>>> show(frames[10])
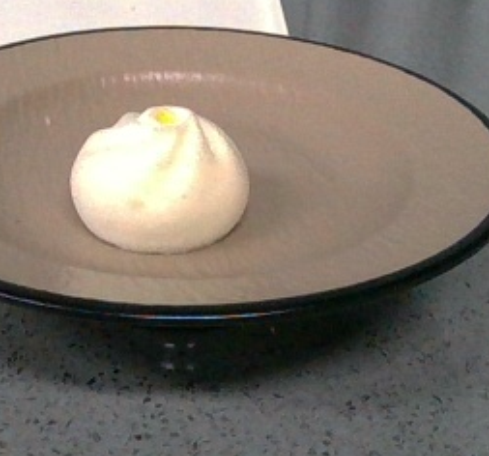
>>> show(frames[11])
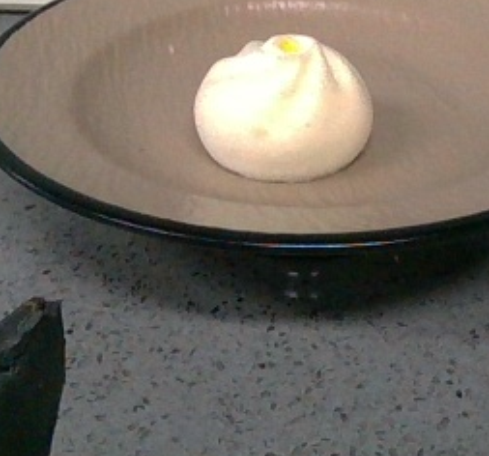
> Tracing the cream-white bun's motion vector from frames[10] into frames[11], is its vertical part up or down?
up
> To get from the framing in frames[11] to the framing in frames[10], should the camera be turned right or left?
right
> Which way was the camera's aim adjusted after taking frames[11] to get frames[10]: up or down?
up
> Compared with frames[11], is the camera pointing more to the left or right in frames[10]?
right
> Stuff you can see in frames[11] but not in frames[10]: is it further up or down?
down
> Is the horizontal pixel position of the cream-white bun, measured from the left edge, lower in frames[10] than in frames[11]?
yes
